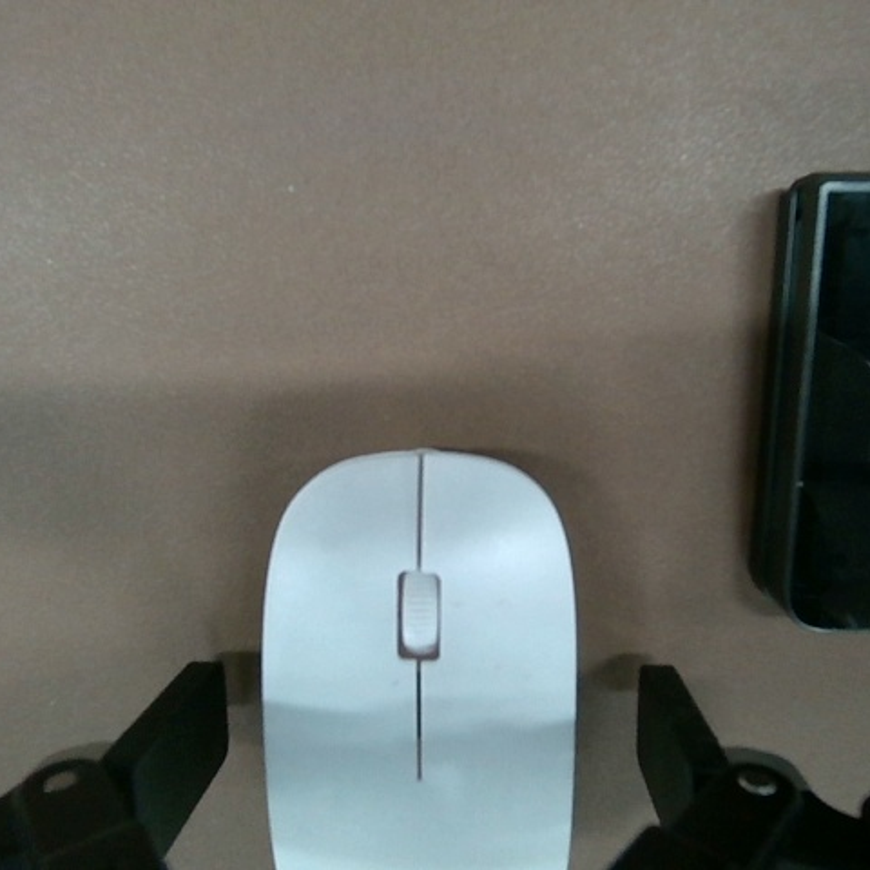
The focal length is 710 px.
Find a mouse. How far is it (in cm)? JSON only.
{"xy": [421, 608], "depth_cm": 12.1}
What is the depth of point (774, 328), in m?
0.131
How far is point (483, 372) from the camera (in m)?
0.135
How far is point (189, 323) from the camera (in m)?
0.132
